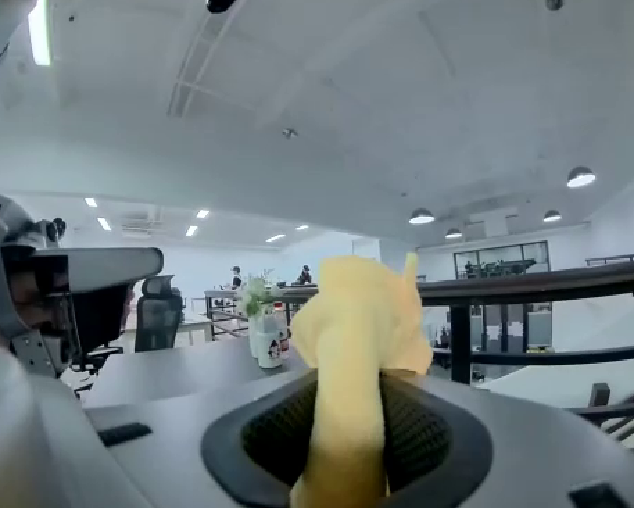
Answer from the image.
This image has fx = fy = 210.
the spot at pixel <422, 106> depth:
2.5 m
depth at the spot at pixel <418, 190>:
4.7 m
the spot at pixel <185, 174> depth beyond the spot at pixel <464, 375>:
2.2 m
the spot at pixel <491, 90> depth from viewpoint:
1.9 m
foreground pick, the spot at pixel <391, 161> vs the spot at pixel <255, 374>:
the spot at pixel <255, 374>
the spot at pixel <464, 375> distance from the spot at pixel <185, 174>:
3.5 m
Distance (the spot at pixel <418, 190>, the spot at pixel <491, 90>):
2.9 m
d(the spot at pixel <391, 161>, the spot at pixel <255, 374>):
4.2 m
